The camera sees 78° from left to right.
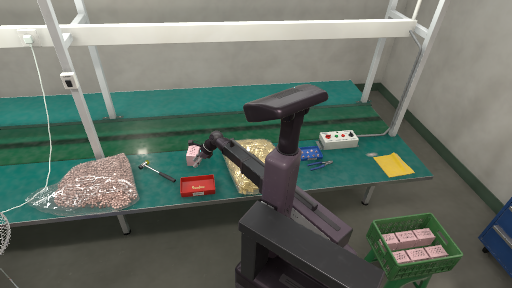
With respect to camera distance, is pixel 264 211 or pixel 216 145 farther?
pixel 216 145

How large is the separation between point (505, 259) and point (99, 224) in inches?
116.54

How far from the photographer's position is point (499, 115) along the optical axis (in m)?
2.624

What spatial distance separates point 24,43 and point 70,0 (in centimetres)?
179.3

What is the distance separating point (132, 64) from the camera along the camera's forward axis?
11.497ft

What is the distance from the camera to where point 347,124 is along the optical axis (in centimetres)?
236.5

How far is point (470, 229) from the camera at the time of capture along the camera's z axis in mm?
2582

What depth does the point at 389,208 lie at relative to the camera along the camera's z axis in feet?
8.917

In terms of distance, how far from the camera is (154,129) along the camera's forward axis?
7.263 feet

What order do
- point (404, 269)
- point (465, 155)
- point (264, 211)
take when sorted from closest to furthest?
point (264, 211) → point (404, 269) → point (465, 155)

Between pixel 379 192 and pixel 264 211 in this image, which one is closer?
pixel 264 211

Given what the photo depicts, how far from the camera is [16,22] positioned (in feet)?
9.974

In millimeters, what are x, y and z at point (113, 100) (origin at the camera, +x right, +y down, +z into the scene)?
(-1123, -343, 2479)

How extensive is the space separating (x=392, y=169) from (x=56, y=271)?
2347 mm

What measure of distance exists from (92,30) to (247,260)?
4.475ft

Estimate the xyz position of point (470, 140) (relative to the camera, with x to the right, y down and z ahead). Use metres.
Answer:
(1.997, -0.033, 2.928)

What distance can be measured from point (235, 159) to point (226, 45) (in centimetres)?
242.3

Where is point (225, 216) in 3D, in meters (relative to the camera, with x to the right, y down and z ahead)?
(-0.250, 0.594, 2.577)

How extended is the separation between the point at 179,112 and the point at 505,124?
2635mm

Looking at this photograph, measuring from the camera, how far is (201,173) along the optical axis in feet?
6.212

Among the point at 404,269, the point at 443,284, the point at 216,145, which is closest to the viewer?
the point at 216,145

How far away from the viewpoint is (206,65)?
12.043ft

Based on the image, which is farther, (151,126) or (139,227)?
(139,227)
